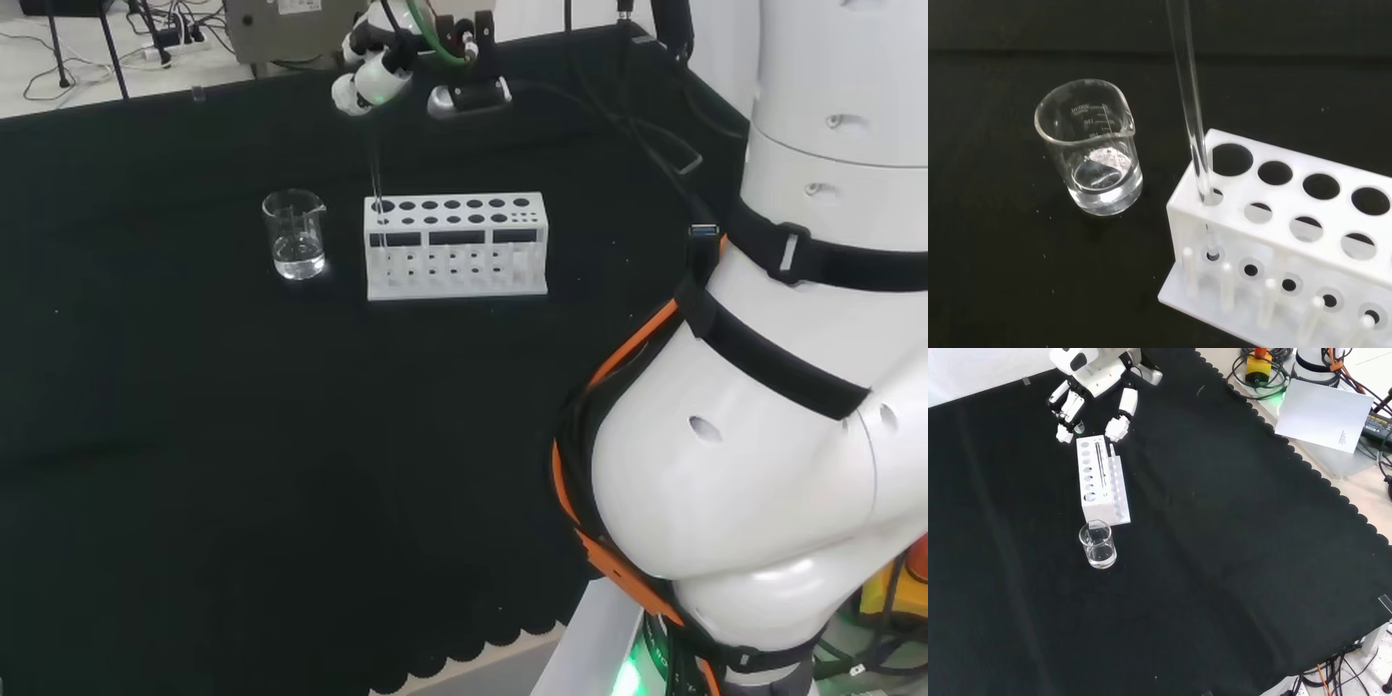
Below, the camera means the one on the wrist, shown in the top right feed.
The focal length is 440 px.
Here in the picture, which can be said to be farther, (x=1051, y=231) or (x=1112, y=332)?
(x=1051, y=231)

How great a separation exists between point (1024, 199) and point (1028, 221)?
0.083 ft

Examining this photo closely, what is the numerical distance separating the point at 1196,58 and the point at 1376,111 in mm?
192

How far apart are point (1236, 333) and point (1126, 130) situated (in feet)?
0.524

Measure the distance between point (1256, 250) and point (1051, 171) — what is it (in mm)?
202

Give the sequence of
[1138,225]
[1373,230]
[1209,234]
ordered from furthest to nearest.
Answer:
[1138,225] > [1209,234] > [1373,230]

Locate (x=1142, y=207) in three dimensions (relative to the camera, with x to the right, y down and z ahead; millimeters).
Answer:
(-17, 28, 381)

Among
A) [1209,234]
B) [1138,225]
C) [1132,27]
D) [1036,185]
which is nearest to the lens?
[1209,234]

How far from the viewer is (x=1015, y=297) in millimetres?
344

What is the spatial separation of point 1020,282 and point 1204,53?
307 millimetres

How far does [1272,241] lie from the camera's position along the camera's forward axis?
9.94 inches

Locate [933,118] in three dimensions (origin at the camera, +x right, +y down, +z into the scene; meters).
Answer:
(-0.243, -0.060, 0.476)

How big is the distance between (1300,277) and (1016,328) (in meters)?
0.212

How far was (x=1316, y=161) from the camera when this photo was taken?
28.1cm

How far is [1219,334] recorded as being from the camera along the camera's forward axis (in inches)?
12.26

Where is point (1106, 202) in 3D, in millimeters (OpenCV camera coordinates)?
(-46, 23, 367)

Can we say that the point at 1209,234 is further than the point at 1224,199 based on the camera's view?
Yes

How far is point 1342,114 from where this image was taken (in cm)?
42.1

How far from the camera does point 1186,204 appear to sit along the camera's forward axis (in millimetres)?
272

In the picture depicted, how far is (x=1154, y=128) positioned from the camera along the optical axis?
435mm

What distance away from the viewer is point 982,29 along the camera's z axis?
56.6cm

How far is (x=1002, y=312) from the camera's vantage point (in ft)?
1.108

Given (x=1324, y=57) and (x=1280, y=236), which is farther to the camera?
(x=1324, y=57)
